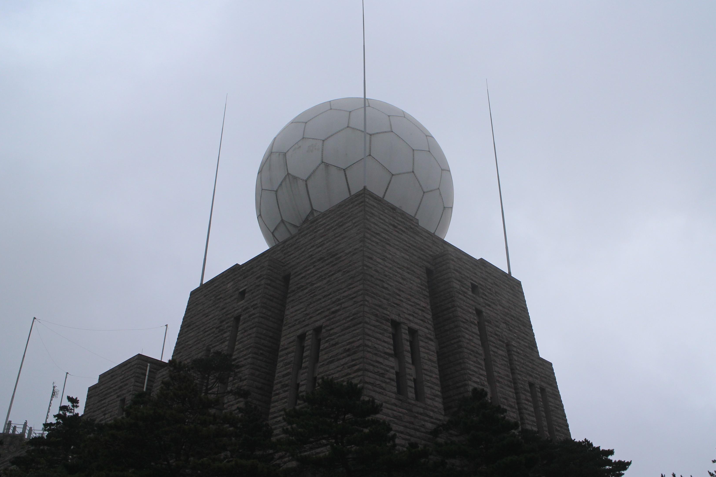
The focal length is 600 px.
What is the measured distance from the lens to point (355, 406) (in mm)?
7795

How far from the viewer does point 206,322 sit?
14400 mm

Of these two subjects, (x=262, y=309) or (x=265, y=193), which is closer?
(x=262, y=309)

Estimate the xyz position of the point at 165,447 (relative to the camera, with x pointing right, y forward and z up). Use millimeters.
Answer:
(-2490, 7794, -2706)

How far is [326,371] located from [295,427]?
301 cm

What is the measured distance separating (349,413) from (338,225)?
554cm

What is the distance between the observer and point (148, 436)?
7786mm

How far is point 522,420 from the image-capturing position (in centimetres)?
1225

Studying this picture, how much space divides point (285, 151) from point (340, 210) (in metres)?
3.23

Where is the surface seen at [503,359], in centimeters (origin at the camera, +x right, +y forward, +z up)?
(322, 1298, -268)

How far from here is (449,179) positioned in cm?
1662

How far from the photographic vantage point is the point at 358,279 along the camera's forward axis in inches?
451

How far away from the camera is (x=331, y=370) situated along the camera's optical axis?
34.8 ft

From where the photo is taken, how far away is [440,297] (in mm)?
13100

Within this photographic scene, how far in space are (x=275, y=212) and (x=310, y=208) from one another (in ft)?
4.40

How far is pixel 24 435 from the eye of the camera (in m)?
26.2

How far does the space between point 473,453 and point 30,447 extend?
18.2 metres

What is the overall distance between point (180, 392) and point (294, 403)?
3401mm

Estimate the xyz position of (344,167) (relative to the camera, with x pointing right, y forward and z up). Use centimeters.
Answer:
(-33, 1442, 172)

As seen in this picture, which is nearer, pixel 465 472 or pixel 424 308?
pixel 465 472

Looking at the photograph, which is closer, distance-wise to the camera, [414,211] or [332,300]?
[332,300]

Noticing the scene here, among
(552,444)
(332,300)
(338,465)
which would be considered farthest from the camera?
(332,300)

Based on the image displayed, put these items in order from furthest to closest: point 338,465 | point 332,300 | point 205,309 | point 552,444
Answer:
point 205,309 > point 332,300 > point 552,444 > point 338,465
